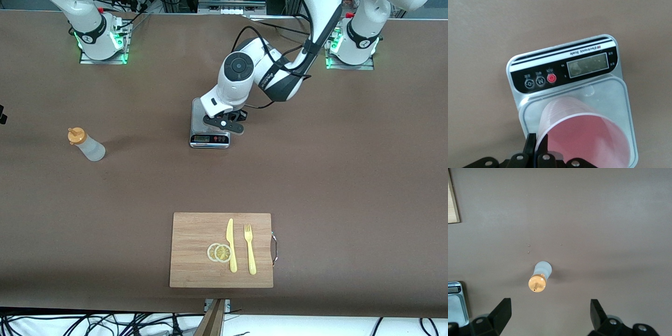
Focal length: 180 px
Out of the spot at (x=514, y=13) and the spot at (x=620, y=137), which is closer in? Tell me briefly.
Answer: Closer: the spot at (x=620, y=137)
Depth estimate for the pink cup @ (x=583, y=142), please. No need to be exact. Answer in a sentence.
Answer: It's 21 cm away.
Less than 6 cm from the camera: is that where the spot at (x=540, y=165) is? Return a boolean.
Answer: false
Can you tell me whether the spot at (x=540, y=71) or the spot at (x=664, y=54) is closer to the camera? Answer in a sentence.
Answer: That would be the spot at (x=540, y=71).
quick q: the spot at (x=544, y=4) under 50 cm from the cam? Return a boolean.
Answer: true
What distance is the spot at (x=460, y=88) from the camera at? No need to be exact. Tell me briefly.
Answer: 23 cm, roughly.
